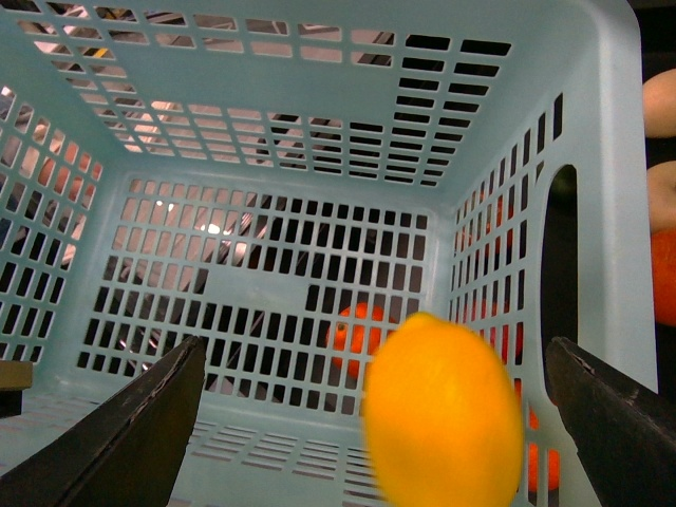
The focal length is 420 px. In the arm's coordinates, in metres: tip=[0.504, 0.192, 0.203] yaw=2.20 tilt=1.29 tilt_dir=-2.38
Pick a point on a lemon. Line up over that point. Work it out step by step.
Lemon: pixel (437, 451)
Going straight down, the gripper lands at: (451, 457)
Error right in the image ≈ -0.005 m
Error up in the image ≈ 0.002 m
Image right, in the arm's axes = (cos(yaw), sin(yaw)) = (cos(2.20), sin(2.20)) = (-0.589, 0.808)
Image up, in the arm's axes = (-sin(yaw), cos(yaw)) = (-0.808, -0.589)
Move = error right * image right + error up * image up = -0.005 * (-0.589, 0.808) + 0.002 * (-0.808, -0.589) = (0.001, -0.005) m
Target = tip + move = (0.504, 0.192) + (0.001, -0.005) = (0.505, 0.187) m
Length of the move = sqrt(0.001^2 + (-0.005)^2) = 0.005 m
Already lined up (within 0.02 m)? 0.005 < 0.02, so yes
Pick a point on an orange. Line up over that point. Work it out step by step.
Orange: pixel (341, 333)
Going straight down, the gripper lands at: (451, 457)
Error right in the image ≈ -0.094 m
Error up in the image ≈ 0.141 m
Image right, in the arm's axes = (cos(yaw), sin(yaw)) = (cos(2.20), sin(2.20)) = (-0.589, 0.808)
Image up, in the arm's axes = (-sin(yaw), cos(yaw)) = (-0.808, -0.589)
Move = error right * image right + error up * image up = -0.094 * (-0.589, 0.808) + 0.141 * (-0.808, -0.589) = (-0.059, -0.159) m
Target = tip + move = (0.504, 0.192) + (-0.059, -0.159) = (0.445, 0.033) m
Length of the move = sqrt((-0.059)^2 + (-0.159)^2) = 0.170 m
Already lined up (within 0.02 m)? 0.170 >= 0.02, so no
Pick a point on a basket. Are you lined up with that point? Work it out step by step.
Basket: pixel (230, 173)
Going straight down, the gripper lands at: (451, 457)
Error right in the image ≈ -0.158 m
Error up in the image ≈ 0.266 m
Image right, in the arm's axes = (cos(yaw), sin(yaw)) = (cos(2.20), sin(2.20)) = (-0.589, 0.808)
Image up, in the arm's axes = (-sin(yaw), cos(yaw)) = (-0.808, -0.589)
Move = error right * image right + error up * image up = -0.158 * (-0.589, 0.808) + 0.266 * (-0.808, -0.589) = (-0.122, -0.284) m
Target = tip + move = (0.504, 0.192) + (-0.122, -0.284) = (0.382, -0.092) m
Length of the move = sqrt((-0.122)^2 + (-0.284)^2) = 0.309 m
Lined up (within 0.02 m)? 0.309 >= 0.02, so no
